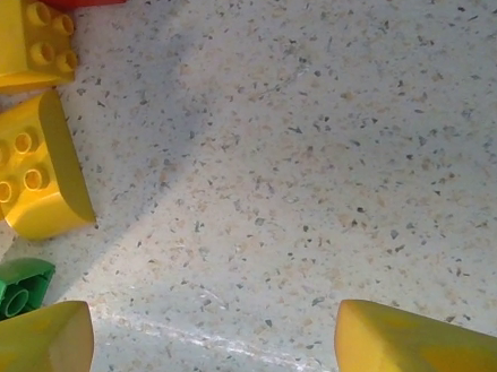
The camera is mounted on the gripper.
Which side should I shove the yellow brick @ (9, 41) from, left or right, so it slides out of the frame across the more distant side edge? left
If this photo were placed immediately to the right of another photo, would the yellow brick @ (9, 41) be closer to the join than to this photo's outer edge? yes
